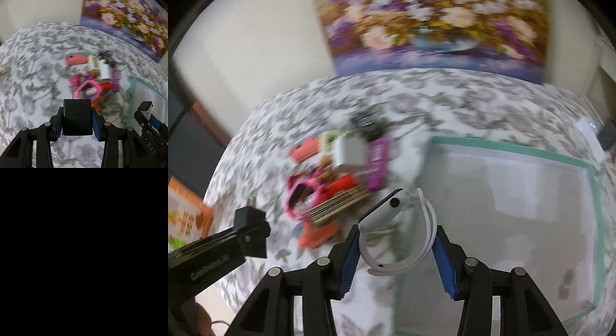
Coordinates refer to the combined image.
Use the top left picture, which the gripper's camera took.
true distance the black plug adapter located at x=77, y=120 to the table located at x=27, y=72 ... 236 millimetres
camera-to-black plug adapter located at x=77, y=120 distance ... 92 millimetres
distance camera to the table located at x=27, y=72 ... 217 millimetres
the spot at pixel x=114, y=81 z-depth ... 237 millimetres
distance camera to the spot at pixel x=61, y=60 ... 252 millimetres
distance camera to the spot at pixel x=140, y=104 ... 143 millimetres
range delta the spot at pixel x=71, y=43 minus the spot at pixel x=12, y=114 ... 140 millimetres
